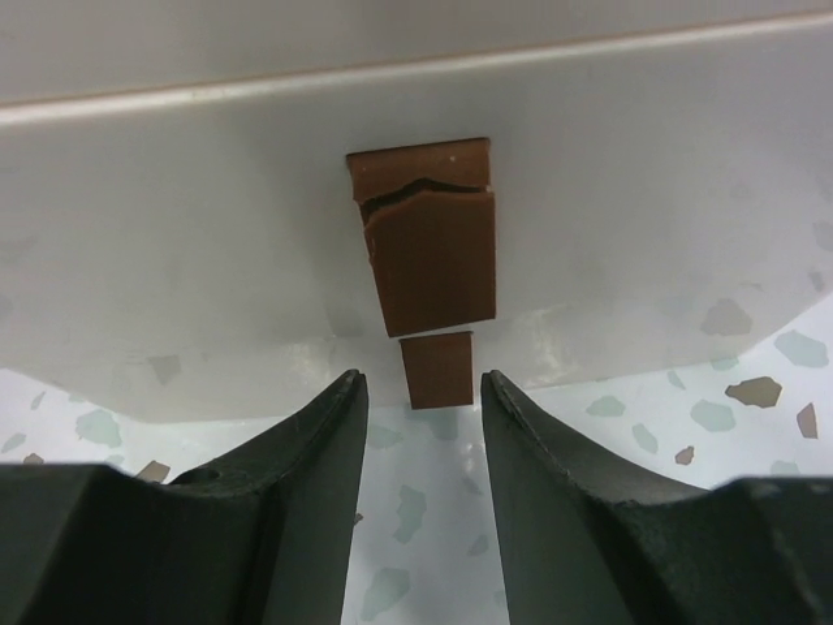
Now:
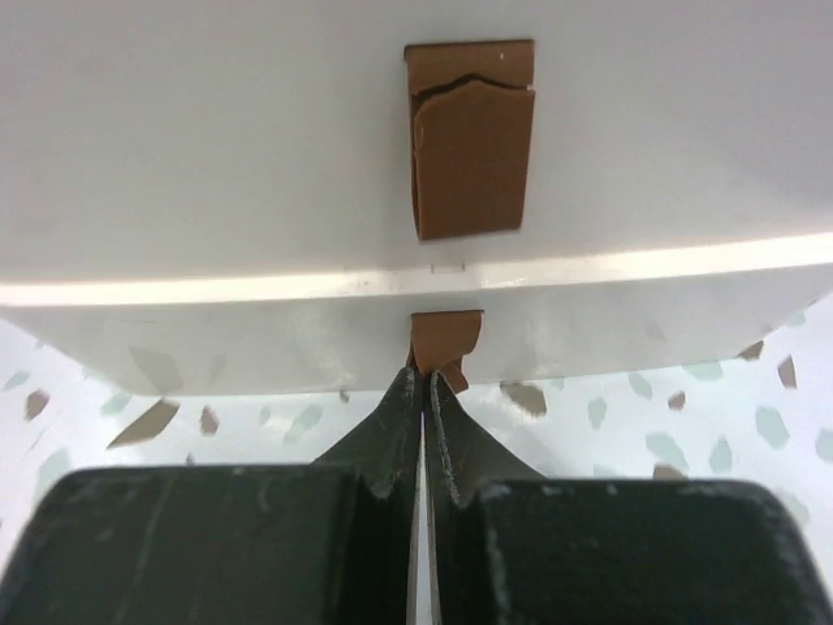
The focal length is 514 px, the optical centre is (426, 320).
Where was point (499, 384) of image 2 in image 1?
hidden
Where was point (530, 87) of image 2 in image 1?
[488, 189]
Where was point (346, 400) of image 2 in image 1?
hidden
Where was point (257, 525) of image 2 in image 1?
on the gripper
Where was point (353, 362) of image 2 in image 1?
hidden
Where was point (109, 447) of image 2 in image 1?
hidden
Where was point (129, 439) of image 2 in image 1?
hidden
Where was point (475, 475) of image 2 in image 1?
on the gripper
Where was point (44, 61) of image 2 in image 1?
out of view
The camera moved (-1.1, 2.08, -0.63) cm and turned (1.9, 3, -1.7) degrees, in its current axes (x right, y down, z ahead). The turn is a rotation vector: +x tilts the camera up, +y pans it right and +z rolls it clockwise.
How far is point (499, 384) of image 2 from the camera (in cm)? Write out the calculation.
In image 1: hidden, so can't triangulate
Estimated depth ~ 19.4 cm
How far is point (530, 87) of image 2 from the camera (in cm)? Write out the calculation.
In image 1: (488, 189)
Lens distortion: small
Without the rotation = (488, 189) rotated by (-1.9, -3, 1.7) degrees = (464, 209)
Parallax in y = 209 - 87 = 122 px
Pixels from centre = 209 - 320 = -111 px
Depth = (focal length * move down - pixels from centre * move ahead) / parallax = (514 * 2.08 - (-111) * (-0.63)) / 122 = (1069.12 - 69.93) / 122 = 999.19 / 122 = 8.2 cm
